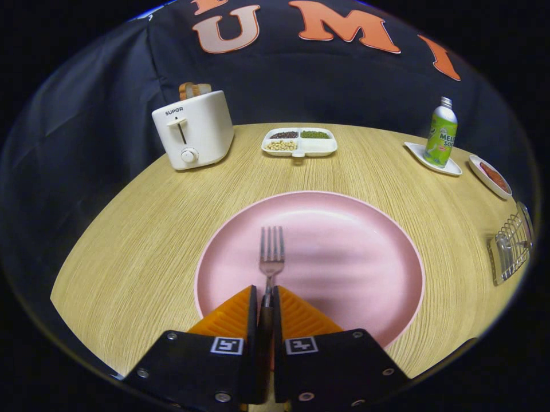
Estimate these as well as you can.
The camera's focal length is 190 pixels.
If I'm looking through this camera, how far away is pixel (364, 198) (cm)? About 25.0 centimetres
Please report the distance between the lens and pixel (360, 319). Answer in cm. About 11.7 centimetres
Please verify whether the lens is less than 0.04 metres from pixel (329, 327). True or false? False
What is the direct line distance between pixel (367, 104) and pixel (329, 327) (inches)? About 28.0 inches
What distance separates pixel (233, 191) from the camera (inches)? About 11.4 inches
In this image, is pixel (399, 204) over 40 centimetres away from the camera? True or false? False
